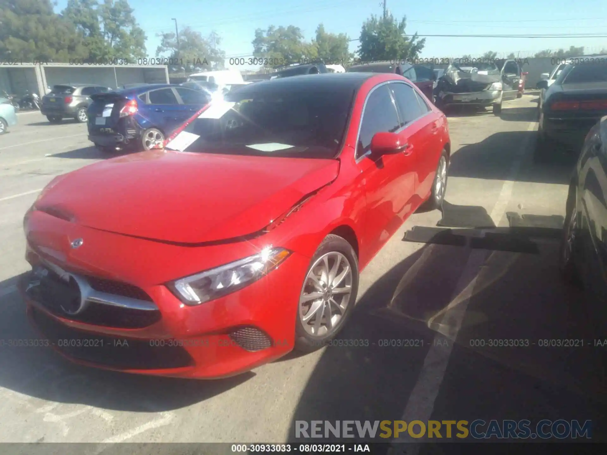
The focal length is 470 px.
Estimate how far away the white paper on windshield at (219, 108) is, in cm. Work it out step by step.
Endpoints: (199, 115), (234, 105)
True span: about 30.7 cm
Span in pixels = sqrt((234 - 199)^2 + (115 - 105)^2) = 36 px
Depth = focal length * true span / span in pixels = 470 * 30.7 / 36 = 400.8 cm
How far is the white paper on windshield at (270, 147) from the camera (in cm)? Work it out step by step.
Endpoints: (245, 146), (294, 146)
True span: about 35.6 cm
Span in pixels = 294 - 245 = 49 px
Depth = focal length * true span / span in pixels = 470 * 35.6 / 49 = 341.5 cm
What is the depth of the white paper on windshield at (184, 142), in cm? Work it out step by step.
Endpoints: (165, 146), (199, 135)
True span: about 29.4 cm
Span in pixels = sqrt((199 - 165)^2 + (146 - 135)^2) = 36 px
Depth = focal length * true span / span in pixels = 470 * 29.4 / 36 = 383.8 cm
